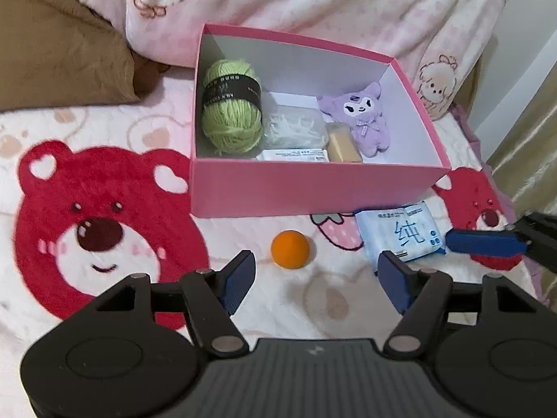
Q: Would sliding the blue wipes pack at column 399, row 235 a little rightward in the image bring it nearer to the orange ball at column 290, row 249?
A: no
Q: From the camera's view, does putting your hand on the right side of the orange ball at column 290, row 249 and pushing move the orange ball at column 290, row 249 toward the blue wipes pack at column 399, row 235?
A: no
